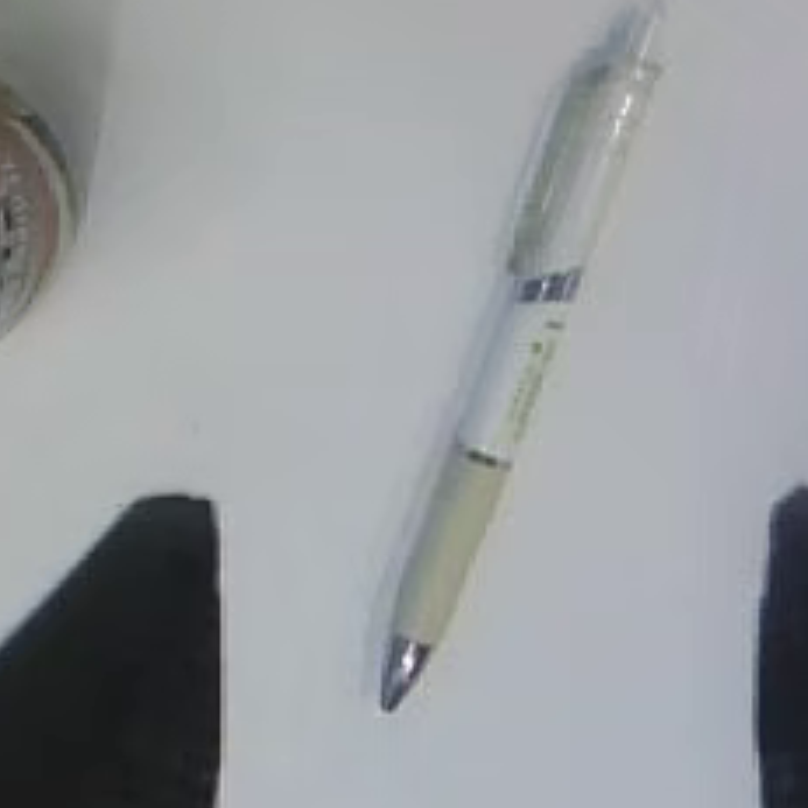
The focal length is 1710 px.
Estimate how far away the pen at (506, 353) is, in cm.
33.8
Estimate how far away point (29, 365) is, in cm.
34.0
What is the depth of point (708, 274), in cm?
34.4
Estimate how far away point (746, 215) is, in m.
0.343
